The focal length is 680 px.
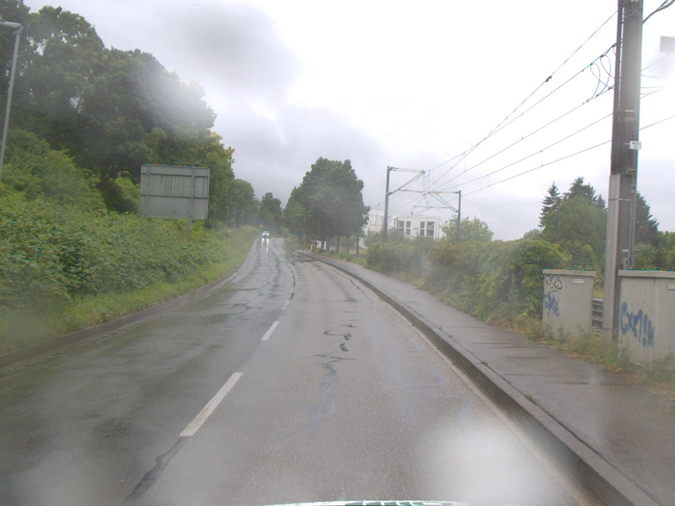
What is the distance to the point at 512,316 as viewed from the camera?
1272 centimetres

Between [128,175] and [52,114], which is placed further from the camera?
[128,175]

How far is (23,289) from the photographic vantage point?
11396mm

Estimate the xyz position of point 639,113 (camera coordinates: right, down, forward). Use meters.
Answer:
(4.15, -1.83, 9.22)

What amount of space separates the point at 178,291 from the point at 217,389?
11.8 meters

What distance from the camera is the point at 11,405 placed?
36.1 ft

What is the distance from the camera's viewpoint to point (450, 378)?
27.4 feet

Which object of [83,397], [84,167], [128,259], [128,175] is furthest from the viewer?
[128,175]

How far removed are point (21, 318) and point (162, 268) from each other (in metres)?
11.2

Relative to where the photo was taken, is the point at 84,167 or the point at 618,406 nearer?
the point at 618,406

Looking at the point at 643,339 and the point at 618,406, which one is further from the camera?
the point at 643,339

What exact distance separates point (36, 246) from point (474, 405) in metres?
9.06

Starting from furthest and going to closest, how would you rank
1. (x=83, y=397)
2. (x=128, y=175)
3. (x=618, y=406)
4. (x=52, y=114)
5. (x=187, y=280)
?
1. (x=128, y=175)
2. (x=52, y=114)
3. (x=187, y=280)
4. (x=83, y=397)
5. (x=618, y=406)

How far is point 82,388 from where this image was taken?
771cm

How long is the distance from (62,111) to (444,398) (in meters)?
40.6

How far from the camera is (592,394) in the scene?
22.1ft

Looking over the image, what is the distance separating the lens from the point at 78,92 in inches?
1624

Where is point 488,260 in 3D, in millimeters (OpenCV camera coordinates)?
(3498, 166, 15663)

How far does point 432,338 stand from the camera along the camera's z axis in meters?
12.2

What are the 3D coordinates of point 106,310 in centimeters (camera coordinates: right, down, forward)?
(-437, 104, 1305)

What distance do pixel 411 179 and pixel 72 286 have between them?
3617 cm

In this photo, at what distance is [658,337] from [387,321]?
7873 millimetres

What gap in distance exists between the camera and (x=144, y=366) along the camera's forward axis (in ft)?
30.0
